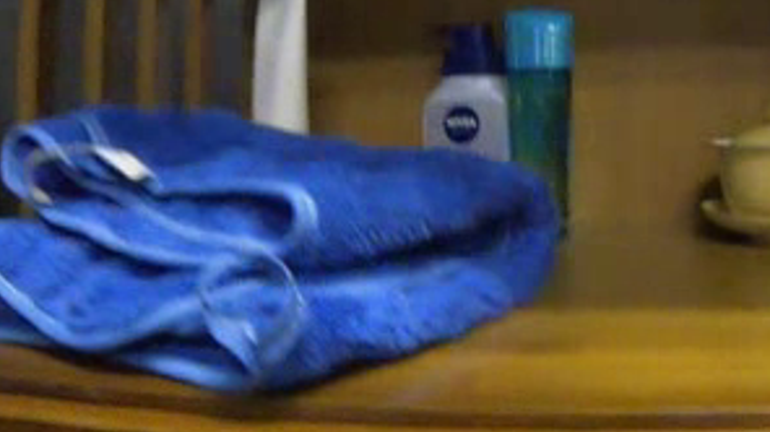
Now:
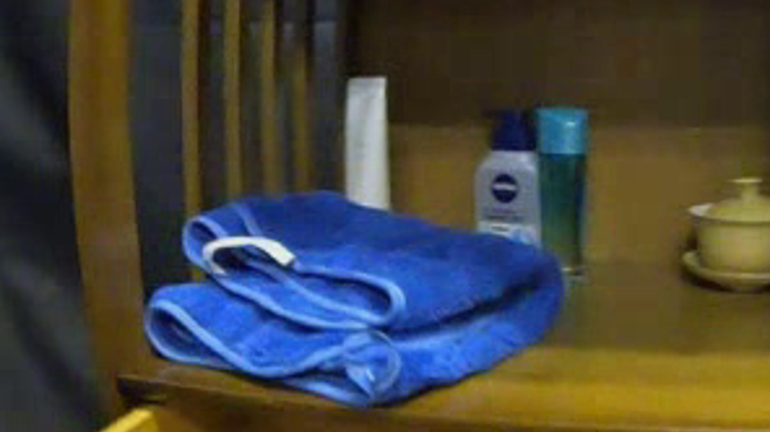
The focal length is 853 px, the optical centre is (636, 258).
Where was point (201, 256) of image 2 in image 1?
[20, 179]
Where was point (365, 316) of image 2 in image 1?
[250, 245]
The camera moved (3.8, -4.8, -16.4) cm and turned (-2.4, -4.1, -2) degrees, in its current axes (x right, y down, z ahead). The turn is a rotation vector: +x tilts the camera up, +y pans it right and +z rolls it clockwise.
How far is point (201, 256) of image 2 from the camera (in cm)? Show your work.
Same point in image 1: (20, 179)
Lens distortion: too large to triangulate
Depth ≈ 43.0 cm
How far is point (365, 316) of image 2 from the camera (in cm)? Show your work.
Same point in image 1: (250, 245)
Lens distortion: too large to triangulate
Depth ≈ 39.7 cm
